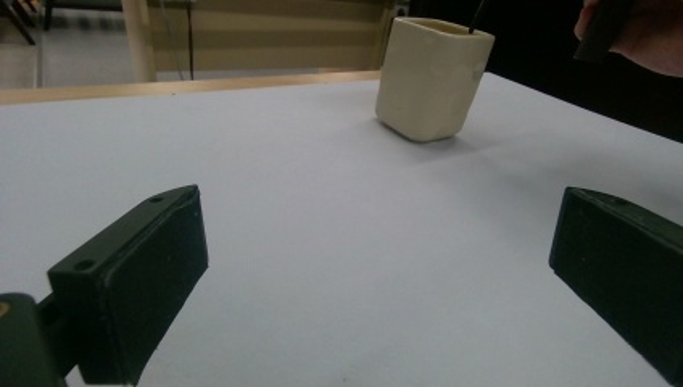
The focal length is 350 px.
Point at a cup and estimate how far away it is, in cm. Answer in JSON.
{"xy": [437, 54], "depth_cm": 31.2}
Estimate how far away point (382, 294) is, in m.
0.196
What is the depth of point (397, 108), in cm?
36.2
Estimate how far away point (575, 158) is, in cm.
40.0
